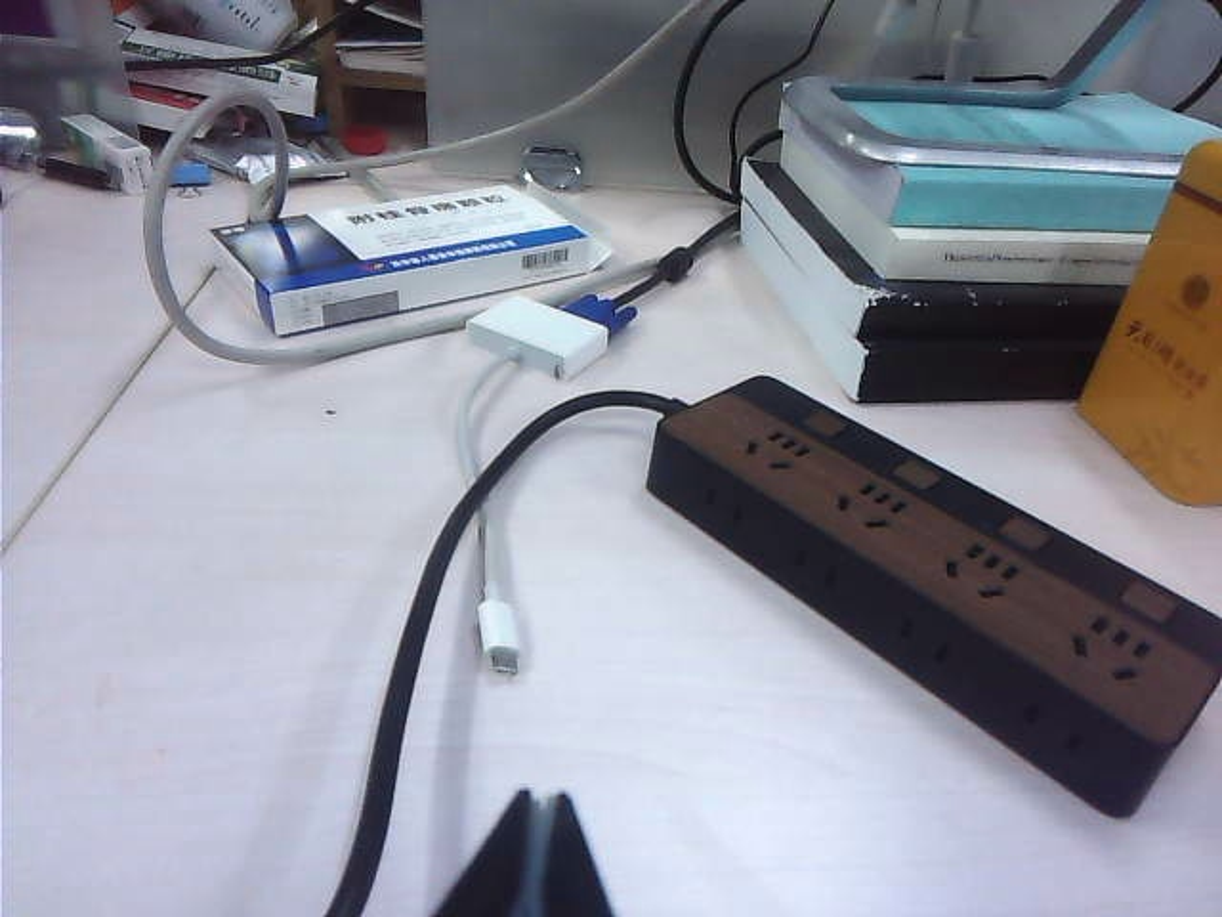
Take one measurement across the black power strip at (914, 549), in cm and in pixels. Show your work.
Actual size ≈ 19.4 cm
Endpoints: (697, 403), (1186, 733)
Size in the image = sqrt((1186 - 697)^2 + (733 - 403)^2) = 590 px
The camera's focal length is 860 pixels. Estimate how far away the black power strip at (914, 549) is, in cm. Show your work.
Depth = focal length * actual size / size in the image = 860 * 19.4 / 590 = 28.3 cm
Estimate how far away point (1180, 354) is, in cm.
37.2
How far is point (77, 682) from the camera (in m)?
0.26
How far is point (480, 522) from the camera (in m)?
0.33
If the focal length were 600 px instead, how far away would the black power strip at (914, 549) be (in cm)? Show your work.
Depth = focal length * actual size / size in the image = 600 * 19.4 / 590 = 19.7 cm
